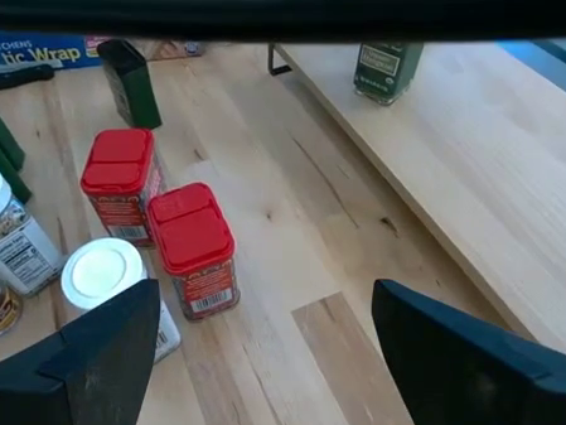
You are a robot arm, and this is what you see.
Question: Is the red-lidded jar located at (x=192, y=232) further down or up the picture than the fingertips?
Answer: The red-lidded jar located at (x=192, y=232) is further up in the picture.

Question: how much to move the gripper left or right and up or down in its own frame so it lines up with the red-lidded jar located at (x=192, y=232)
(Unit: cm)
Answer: Go 3.5 centimeters left and 4.0 centimeters down.

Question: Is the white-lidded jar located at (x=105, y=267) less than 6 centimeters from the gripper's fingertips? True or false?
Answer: false

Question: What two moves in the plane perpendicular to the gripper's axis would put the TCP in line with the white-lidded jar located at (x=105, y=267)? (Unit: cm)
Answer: Shift 7.8 centimeters left and 4.3 centimeters down.

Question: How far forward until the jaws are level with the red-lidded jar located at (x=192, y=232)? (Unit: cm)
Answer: 14.9 centimeters forward.

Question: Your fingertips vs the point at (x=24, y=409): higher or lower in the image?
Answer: In the image, the fingertips appear higher than the point at (x=24, y=409).

